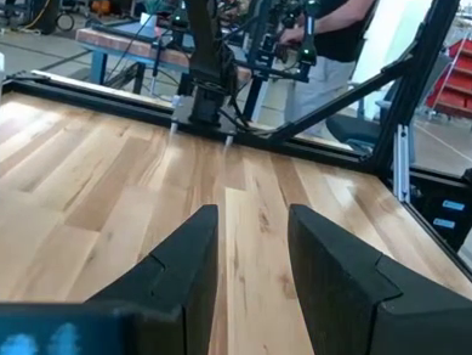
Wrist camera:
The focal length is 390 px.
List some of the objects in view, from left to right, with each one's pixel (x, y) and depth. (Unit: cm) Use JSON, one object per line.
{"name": "wooden workbench", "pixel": [101, 43], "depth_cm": 175.7}
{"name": "red storage bin", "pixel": [447, 96], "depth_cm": 466.6}

